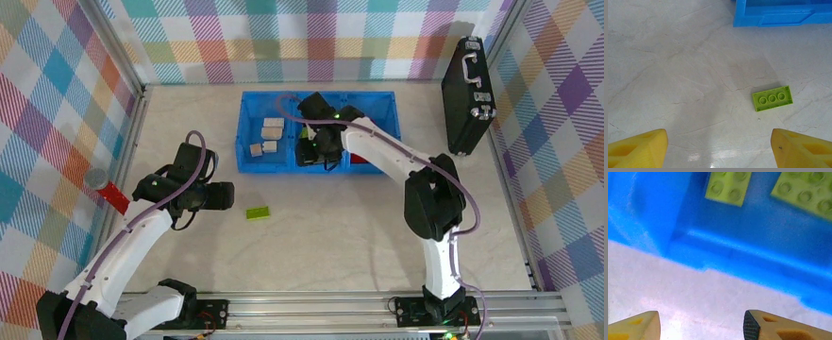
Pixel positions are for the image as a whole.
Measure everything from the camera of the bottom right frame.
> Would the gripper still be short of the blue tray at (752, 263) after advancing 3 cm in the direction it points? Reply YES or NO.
YES.
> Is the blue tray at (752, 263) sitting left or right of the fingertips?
right
